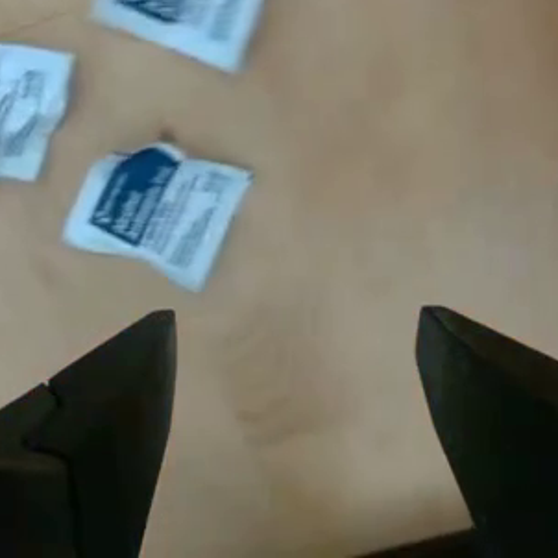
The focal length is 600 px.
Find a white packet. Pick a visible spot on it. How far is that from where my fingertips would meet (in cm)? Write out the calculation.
Where the fingertips would meet: at (295, 331), depth ≈ 10.9 cm
White packet: at (157, 200), depth ≈ 19.5 cm
Ahead = object depth - fingertip depth = 19.5 - 10.9 = 8.6 cm
Right of the fingertips ≈ -3.6 cm
Down from the fingertips ≈ -2.8 cm
Total distance = sqrt(ahead^2 + right^2 + down^2) = sqrt(8.6^2 + (-3.6)^2 + (-2.8)^2) = 9.7 cm
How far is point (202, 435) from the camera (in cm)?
22.7
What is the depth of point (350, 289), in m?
0.207
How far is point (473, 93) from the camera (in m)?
0.186
